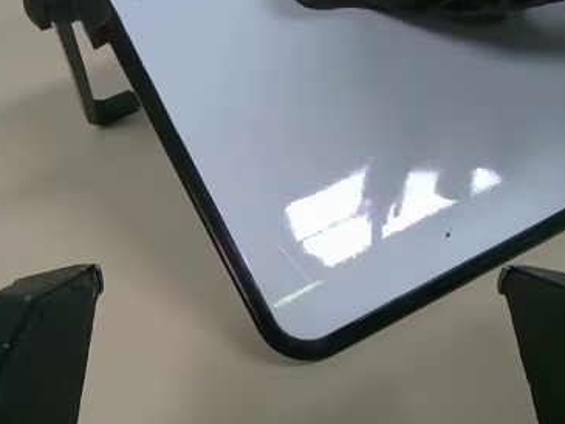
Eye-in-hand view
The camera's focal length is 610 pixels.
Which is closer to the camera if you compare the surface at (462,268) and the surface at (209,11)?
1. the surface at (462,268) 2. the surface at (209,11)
1.
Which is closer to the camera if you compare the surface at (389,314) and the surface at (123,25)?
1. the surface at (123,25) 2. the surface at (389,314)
2.
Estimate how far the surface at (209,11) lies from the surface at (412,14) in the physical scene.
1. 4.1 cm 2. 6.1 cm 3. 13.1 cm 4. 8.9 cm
2.
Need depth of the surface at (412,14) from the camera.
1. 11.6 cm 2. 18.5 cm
2.
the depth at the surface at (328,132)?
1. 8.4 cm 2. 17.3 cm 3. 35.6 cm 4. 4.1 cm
2.
